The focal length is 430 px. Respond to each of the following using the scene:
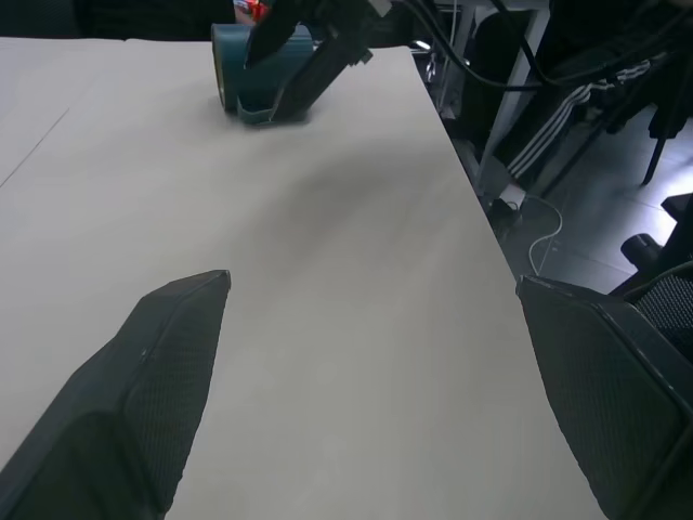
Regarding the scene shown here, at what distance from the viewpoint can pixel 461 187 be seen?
396 millimetres

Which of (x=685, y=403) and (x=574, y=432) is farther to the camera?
(x=574, y=432)

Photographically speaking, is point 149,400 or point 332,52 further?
point 332,52

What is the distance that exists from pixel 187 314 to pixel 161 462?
2.4cm

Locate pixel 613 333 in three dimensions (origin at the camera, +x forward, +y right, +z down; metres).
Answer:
(0.068, 0.043, 0.012)

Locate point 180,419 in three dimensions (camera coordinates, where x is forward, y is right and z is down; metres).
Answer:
(0.072, -0.028, 0.027)

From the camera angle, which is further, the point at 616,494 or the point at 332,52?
the point at 332,52

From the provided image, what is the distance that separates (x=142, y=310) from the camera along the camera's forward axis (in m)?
0.07

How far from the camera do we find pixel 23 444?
5.3 centimetres

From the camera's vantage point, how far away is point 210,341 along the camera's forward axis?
88 mm

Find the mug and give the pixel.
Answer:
(240, 78)

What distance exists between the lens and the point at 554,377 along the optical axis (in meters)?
0.09

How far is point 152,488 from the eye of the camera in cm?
6.4

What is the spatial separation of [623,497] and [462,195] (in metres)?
0.34

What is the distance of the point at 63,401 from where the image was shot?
0.189ft

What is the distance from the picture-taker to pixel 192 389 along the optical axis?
0.254ft
